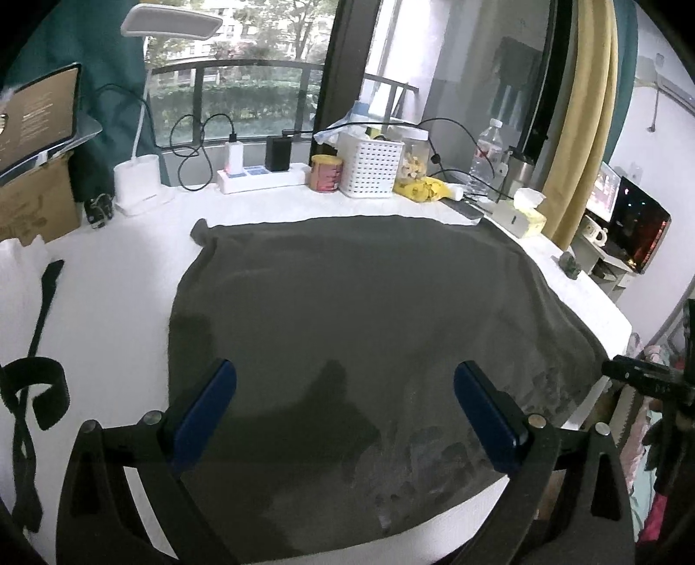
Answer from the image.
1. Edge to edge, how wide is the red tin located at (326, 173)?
55 millimetres
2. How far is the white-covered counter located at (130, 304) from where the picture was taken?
194 millimetres
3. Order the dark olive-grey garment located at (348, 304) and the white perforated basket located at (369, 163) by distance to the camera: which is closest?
The dark olive-grey garment
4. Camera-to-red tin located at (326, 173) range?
438 millimetres
